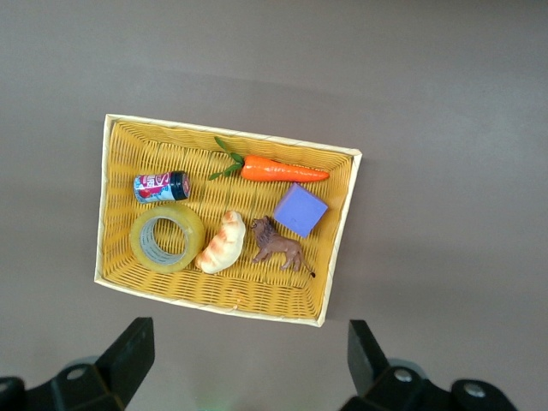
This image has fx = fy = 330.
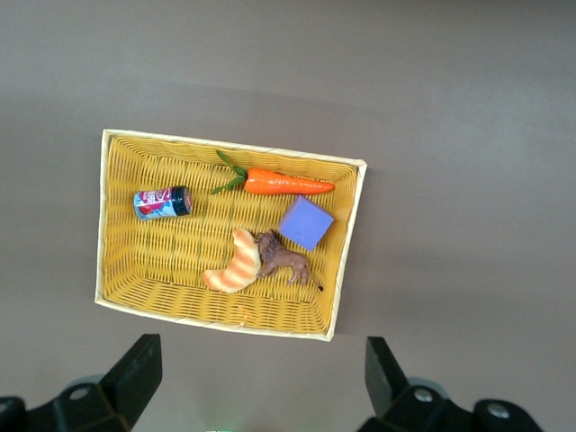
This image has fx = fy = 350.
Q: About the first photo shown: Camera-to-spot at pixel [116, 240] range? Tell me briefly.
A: Around 564mm.
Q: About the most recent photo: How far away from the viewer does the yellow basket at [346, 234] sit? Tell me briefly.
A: 527mm or so.
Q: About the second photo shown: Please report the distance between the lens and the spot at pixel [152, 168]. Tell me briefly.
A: 574mm or so.
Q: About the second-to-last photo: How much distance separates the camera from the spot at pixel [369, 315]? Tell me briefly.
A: That's 598mm.
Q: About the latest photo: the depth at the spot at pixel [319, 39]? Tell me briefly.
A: Roughly 543mm.
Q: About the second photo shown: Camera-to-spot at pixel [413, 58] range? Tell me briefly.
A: Its depth is about 544mm.
